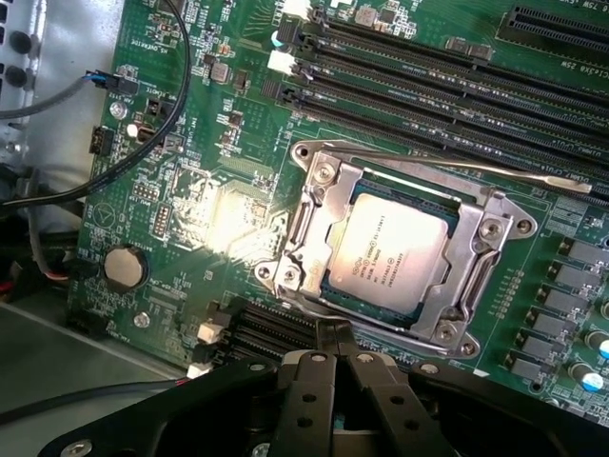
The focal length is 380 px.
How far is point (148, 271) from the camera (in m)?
0.18
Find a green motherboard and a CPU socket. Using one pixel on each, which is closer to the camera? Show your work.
Green motherboard: at (207, 205), depth: about 17.1 cm
CPU socket: at (396, 242), depth: about 15.0 cm
Depths: 15.0 < 17.1
Closer: CPU socket
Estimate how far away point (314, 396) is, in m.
0.09
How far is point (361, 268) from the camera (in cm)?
15.4
